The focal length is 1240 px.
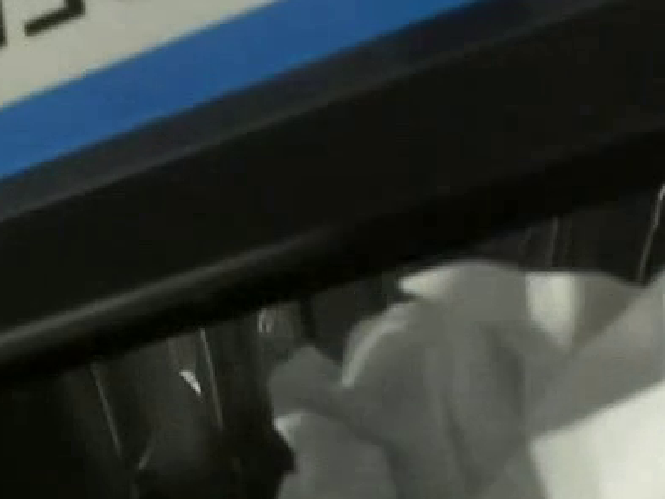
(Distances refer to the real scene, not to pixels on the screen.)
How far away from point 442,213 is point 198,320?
0.133 feet

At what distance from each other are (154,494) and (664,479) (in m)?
0.374

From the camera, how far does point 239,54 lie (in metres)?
0.174

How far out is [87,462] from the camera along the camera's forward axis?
1.440 ft

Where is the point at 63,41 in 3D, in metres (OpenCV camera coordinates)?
(-0.039, -0.030, 0.184)

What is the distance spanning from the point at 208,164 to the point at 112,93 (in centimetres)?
2.0

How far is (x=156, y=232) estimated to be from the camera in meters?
0.170

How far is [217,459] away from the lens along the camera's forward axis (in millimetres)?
502

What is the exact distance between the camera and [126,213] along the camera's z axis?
0.172m

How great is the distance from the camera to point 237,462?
512 mm

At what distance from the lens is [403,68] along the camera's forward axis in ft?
0.545

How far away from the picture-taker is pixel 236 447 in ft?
1.681

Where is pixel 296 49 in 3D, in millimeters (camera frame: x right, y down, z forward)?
(-5, -26, 172)

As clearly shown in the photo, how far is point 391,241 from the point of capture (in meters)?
0.164

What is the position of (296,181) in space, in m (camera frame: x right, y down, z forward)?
(-0.005, -0.009, 0.166)
